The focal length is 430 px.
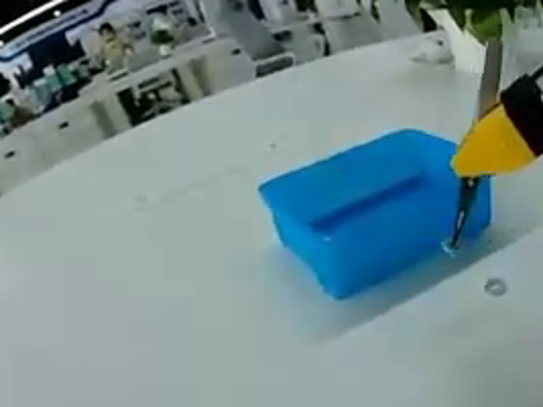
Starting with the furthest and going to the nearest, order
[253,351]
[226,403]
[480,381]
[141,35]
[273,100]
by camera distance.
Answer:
1. [141,35]
2. [273,100]
3. [253,351]
4. [226,403]
5. [480,381]

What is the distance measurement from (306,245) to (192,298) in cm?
11.0

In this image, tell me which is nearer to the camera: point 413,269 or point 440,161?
point 413,269

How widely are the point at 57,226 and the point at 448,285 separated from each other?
55.9 centimetres

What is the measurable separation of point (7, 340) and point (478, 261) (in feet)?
1.450

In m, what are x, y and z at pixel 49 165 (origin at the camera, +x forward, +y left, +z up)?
(2.364, 1.322, 0.275)

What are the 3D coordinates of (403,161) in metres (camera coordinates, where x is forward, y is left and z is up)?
(0.407, -0.130, 0.044)

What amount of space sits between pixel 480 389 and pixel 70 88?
523.7 centimetres

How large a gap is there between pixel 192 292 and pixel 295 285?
0.092m

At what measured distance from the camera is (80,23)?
4.525 m

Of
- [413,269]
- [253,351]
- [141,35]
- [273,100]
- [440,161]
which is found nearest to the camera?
[253,351]

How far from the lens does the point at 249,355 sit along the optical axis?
0.894 ft

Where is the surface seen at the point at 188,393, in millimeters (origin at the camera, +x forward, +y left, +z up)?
(253, 52, -122)

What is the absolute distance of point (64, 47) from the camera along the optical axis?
4.512 meters

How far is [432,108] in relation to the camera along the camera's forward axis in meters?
0.606

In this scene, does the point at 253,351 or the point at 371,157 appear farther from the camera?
the point at 371,157

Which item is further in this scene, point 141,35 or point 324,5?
point 141,35

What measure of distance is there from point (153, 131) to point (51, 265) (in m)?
0.518

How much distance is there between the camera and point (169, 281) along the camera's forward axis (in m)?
0.377

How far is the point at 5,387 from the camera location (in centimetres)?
29.7

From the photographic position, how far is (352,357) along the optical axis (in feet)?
0.817

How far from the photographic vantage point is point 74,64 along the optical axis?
15.000ft

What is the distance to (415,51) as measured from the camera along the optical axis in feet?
3.111
